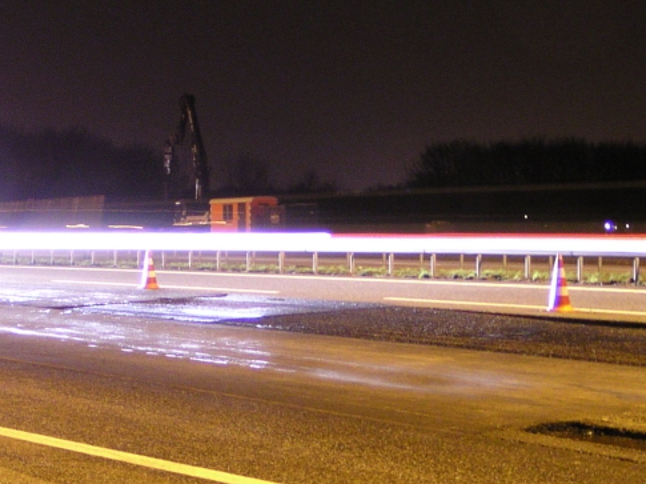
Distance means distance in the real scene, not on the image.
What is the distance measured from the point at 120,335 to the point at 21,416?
6192 mm

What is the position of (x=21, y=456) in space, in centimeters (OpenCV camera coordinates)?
(-224, 159, 865)

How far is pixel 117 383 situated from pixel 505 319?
8.22 m

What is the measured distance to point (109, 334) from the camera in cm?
1665

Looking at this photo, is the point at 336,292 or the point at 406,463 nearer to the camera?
the point at 406,463

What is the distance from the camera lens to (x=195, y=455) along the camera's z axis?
28.5ft

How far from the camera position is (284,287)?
26491mm

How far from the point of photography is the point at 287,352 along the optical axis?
48.1 feet

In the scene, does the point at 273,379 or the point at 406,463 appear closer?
the point at 406,463

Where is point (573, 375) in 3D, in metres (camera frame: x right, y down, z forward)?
(2.73, 1.45, 12.74)

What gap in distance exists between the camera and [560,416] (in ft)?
33.5

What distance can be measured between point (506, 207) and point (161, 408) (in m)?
62.6

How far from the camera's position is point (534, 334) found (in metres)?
16.6

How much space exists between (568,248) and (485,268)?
7.02 meters

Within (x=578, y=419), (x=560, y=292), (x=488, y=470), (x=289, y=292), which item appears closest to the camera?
(x=488, y=470)

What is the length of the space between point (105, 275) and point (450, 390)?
21491 mm

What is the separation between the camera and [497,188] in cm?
7985

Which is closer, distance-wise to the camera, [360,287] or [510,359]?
[510,359]

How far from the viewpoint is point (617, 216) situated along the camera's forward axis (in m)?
70.3

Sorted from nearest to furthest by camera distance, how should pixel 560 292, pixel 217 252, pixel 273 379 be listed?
pixel 273 379 → pixel 560 292 → pixel 217 252

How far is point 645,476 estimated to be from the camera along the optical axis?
7.94 meters

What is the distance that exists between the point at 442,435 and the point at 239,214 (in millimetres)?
48732

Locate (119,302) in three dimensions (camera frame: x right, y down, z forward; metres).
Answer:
(-3.83, 1.13, 22.01)
